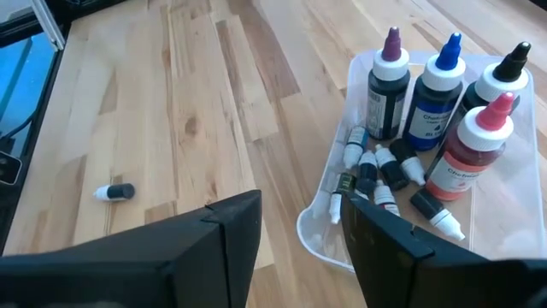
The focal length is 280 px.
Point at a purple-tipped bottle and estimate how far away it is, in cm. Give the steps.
Pixel: (390, 74)
Edge pixels: (368, 79), (407, 87)
Apparent size = sqrt((407 - 368)^2 + (87 - 79)^2) = 40 px
Physical size ≈ 3.2 cm
Depth = focal length * physical size / apparent size = 280 * 3.2 / 40 = 22.4 cm
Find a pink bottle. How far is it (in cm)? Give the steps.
Pixel: (473, 146)
Edge pixels: (456, 128), (491, 162)
Apparent size = sqrt((491 - 456)^2 + (162 - 128)^2) = 49 px
Physical size ≈ 3.2 cm
Depth = focal length * physical size / apparent size = 280 * 3.2 / 49 = 18.3 cm
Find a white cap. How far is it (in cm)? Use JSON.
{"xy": [441, 80], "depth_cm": 20.4}
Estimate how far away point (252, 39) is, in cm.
43.6
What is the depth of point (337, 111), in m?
0.33
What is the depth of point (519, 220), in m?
0.23
